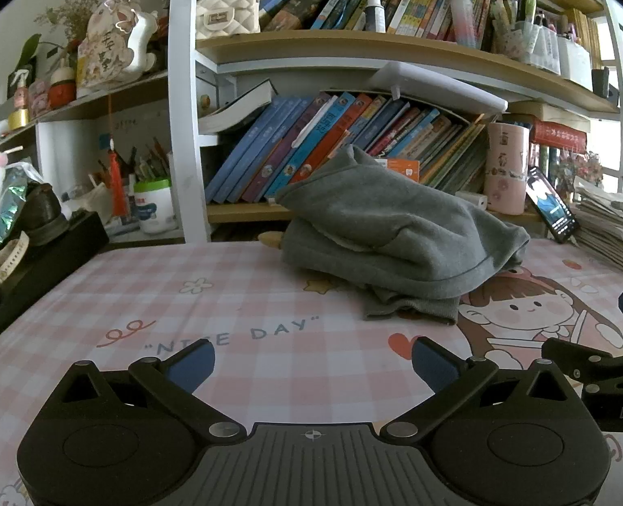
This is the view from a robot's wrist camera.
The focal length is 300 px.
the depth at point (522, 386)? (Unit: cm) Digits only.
6.0
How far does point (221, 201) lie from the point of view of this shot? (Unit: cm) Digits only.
52.4
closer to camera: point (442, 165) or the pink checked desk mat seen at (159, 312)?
pink checked desk mat seen at (159, 312)
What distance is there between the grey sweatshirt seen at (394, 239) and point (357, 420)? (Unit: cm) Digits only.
16.1
